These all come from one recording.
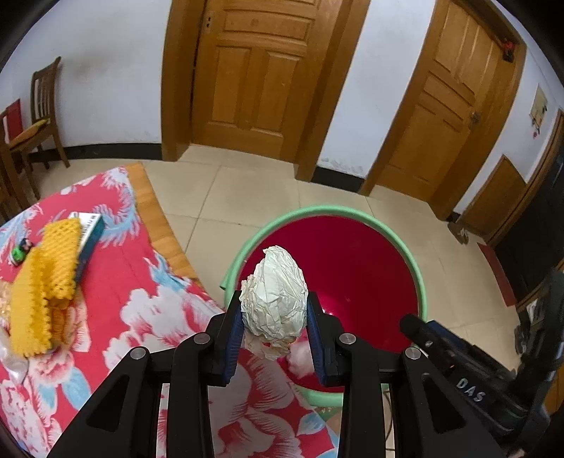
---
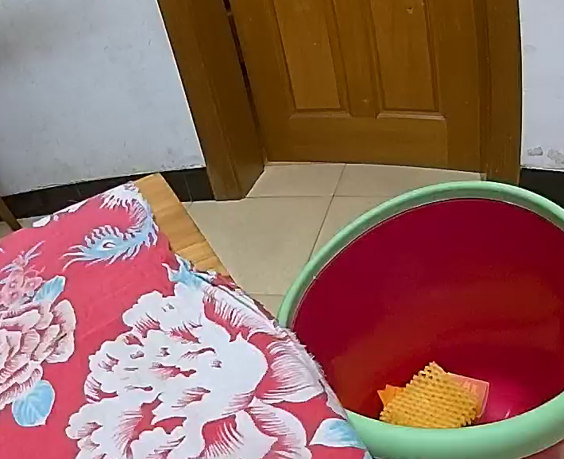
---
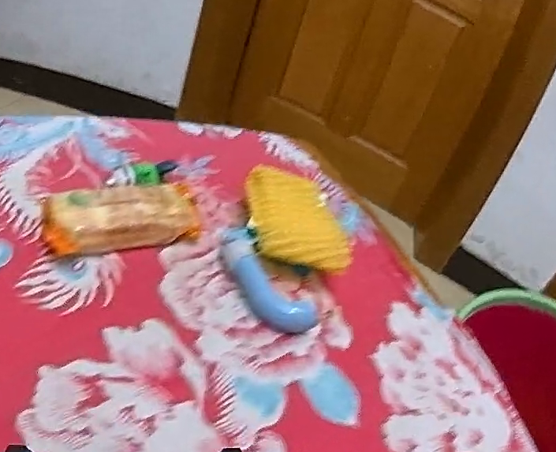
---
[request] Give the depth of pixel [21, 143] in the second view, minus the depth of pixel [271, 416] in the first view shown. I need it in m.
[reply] 1.641 meters
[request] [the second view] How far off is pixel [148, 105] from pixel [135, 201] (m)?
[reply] Approx. 1.198 meters
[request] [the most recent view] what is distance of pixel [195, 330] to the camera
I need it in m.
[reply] Approx. 0.247 meters
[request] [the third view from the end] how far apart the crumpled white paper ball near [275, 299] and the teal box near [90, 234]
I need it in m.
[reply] Approx. 0.201 meters
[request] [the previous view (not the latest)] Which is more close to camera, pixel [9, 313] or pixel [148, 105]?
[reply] Pixel [9, 313]
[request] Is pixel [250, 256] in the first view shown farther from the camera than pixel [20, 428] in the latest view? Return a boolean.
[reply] True
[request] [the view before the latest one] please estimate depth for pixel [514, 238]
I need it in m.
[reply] Approx. 0.380 meters
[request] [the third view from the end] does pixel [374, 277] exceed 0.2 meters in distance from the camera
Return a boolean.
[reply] True
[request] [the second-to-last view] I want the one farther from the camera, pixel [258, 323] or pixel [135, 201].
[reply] Pixel [135, 201]
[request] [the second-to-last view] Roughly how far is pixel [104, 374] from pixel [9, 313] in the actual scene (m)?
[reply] Approx. 0.142 meters
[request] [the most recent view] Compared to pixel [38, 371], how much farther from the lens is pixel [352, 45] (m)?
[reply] Approx. 1.364 meters
